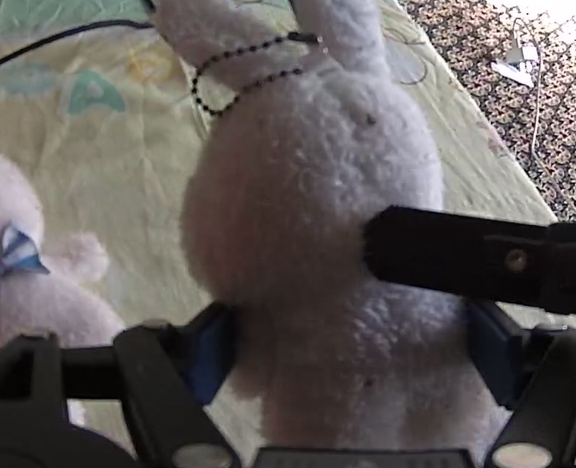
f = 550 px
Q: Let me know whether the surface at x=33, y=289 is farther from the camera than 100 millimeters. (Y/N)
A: Y
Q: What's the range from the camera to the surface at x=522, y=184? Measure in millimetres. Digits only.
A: 362
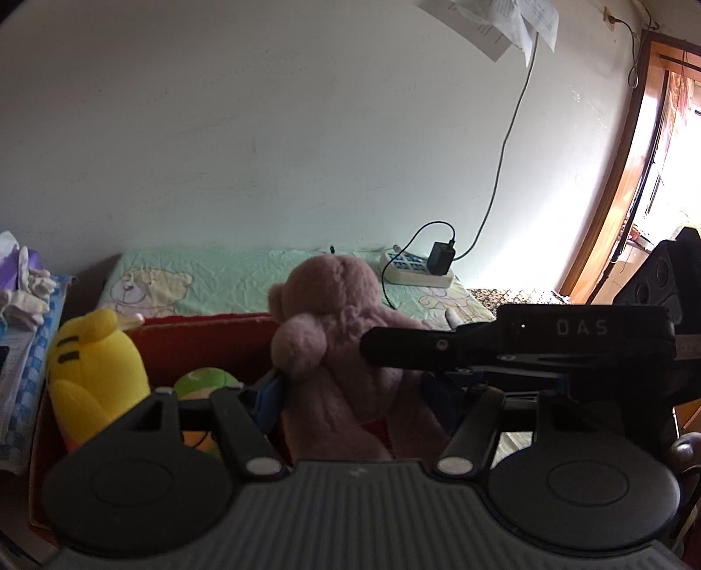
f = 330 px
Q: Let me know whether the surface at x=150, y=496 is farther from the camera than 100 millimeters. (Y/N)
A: N
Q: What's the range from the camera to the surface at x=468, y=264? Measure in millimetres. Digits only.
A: 992
